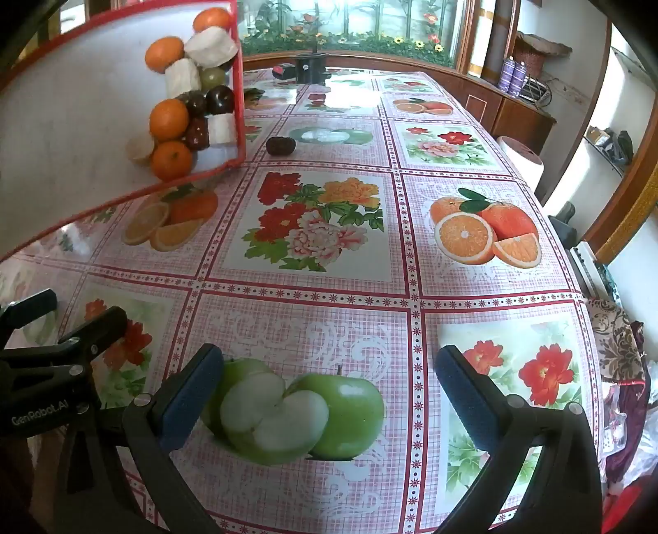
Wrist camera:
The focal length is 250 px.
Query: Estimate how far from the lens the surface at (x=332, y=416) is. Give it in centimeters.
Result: About 10 centimeters
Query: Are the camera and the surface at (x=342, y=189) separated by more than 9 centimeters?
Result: Yes
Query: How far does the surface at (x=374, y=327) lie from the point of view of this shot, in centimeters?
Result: About 12 centimeters
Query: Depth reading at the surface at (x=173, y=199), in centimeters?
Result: About 18 centimeters
